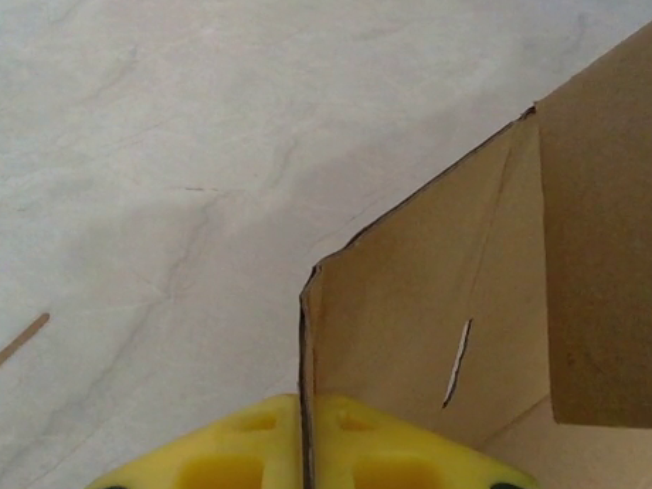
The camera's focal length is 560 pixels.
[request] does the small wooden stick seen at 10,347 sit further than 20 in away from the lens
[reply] No
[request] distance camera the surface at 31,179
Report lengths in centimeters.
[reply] Around 29.8 cm
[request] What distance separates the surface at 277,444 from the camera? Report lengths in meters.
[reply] Around 0.075 m
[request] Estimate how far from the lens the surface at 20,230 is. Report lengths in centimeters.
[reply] Around 27.8 cm
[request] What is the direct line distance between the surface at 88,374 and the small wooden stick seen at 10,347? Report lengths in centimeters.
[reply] Around 3.9 cm
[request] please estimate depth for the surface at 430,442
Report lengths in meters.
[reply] Around 0.075 m
